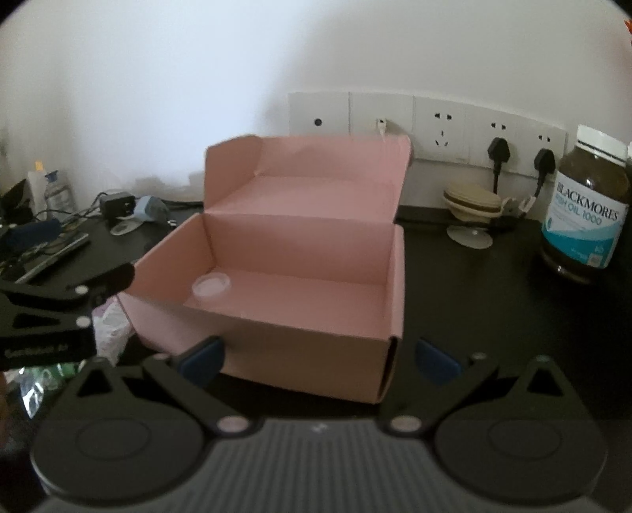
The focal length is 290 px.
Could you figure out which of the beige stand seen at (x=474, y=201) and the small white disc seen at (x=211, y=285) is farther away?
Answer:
the beige stand
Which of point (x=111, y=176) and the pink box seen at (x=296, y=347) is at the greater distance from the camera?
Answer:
point (x=111, y=176)
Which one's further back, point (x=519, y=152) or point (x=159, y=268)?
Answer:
point (x=519, y=152)
